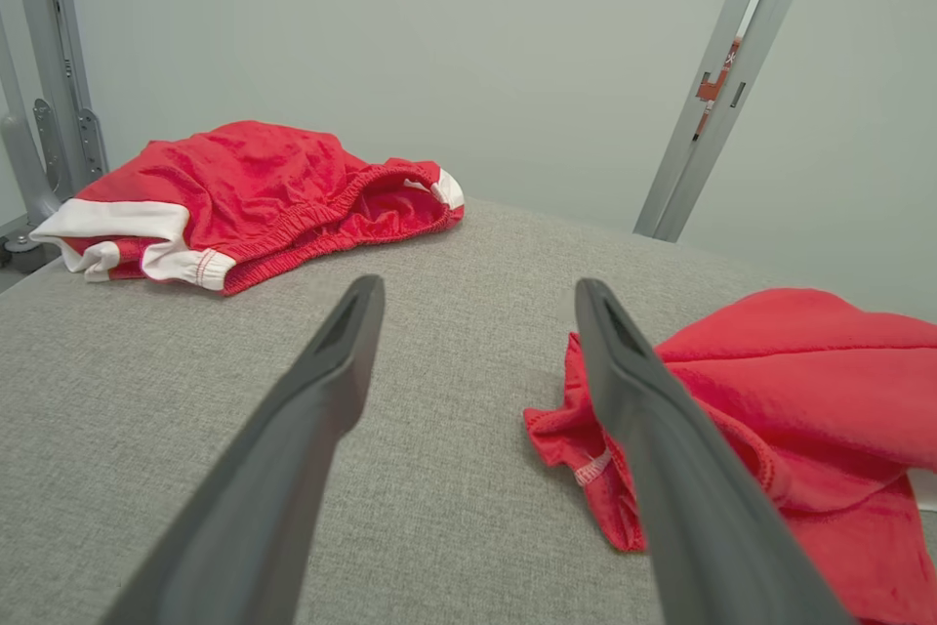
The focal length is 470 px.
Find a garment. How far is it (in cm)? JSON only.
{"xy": [250, 197], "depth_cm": 34.4}
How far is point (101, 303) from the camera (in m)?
0.27
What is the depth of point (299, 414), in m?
0.07
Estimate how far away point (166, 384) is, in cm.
22.8
